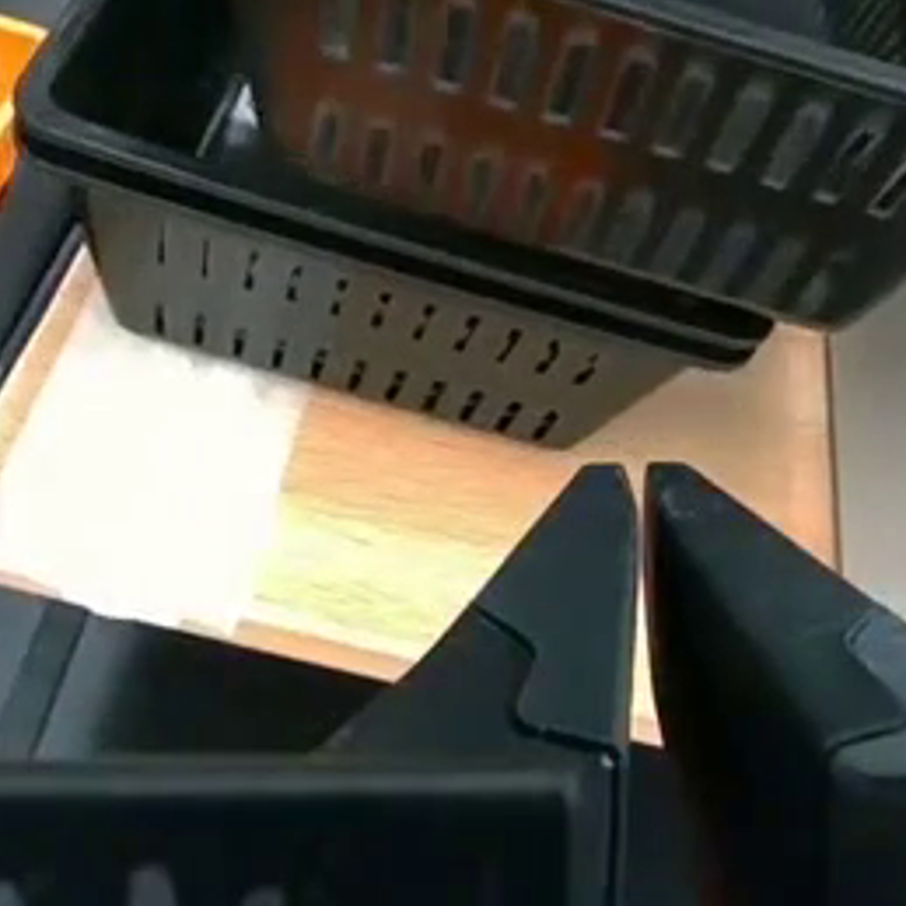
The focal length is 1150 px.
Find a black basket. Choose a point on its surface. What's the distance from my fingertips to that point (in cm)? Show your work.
Where the fingertips would meet: pixel (664, 535), depth ≈ 10.9 cm
Black basket: pixel (274, 271), depth ≈ 17.6 cm
Ahead = object depth - fingertip depth = 17.6 - 10.9 = 6.7 cm
Right of the fingertips ≈ -5.3 cm
Down from the fingertips ≈ -2.9 cm
Total distance = sqrt(ahead^2 + right^2 + down^2) = sqrt(6.7^2 + (-5.3)^2 + (-2.9)^2) = 9.0 cm
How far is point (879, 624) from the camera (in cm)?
7.5
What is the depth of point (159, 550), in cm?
18.3
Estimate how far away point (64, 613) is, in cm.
31.4
